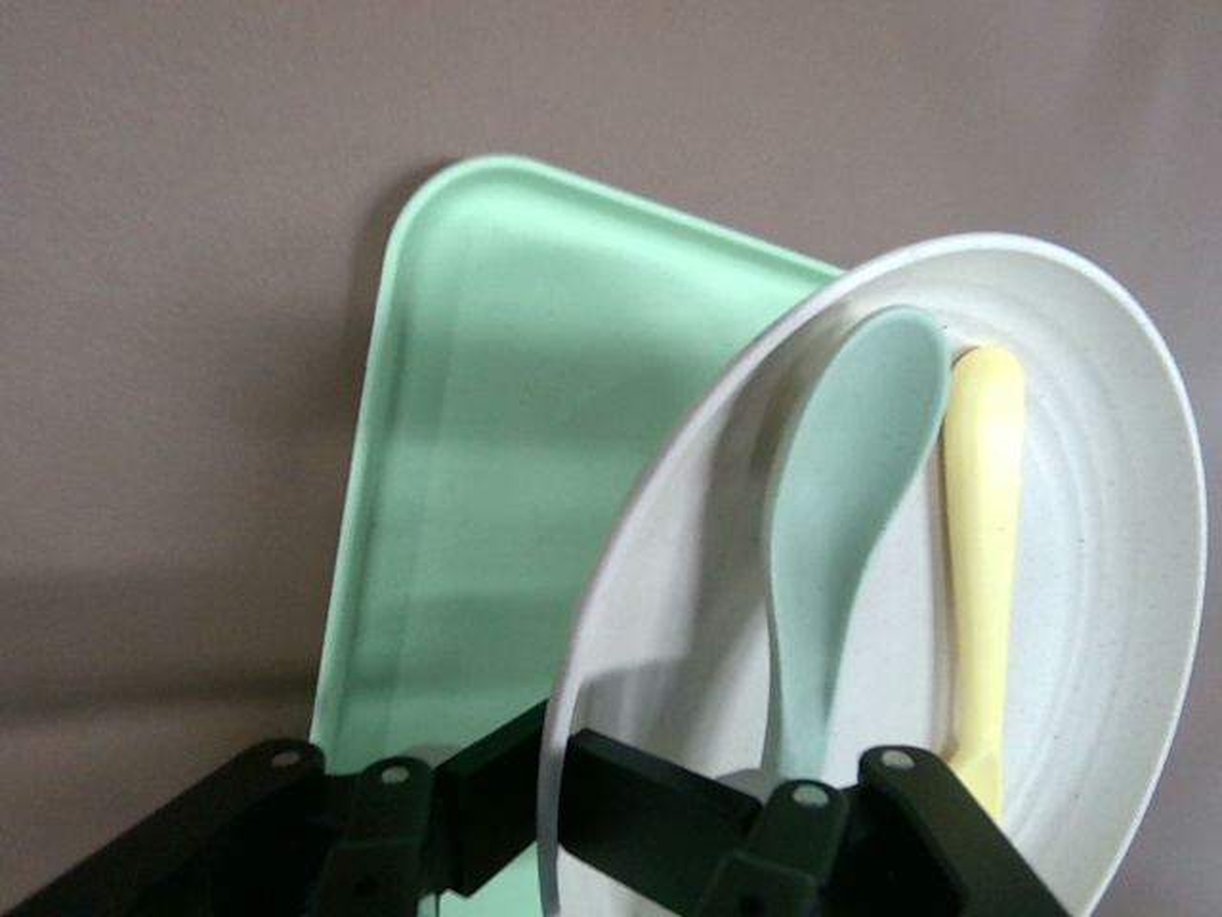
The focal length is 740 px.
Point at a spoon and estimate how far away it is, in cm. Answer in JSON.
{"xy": [863, 430], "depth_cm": 14.5}
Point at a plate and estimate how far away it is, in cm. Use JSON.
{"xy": [663, 669], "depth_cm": 14.5}
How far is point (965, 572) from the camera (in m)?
0.186
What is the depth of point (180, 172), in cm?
16.8
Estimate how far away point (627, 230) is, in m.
0.223
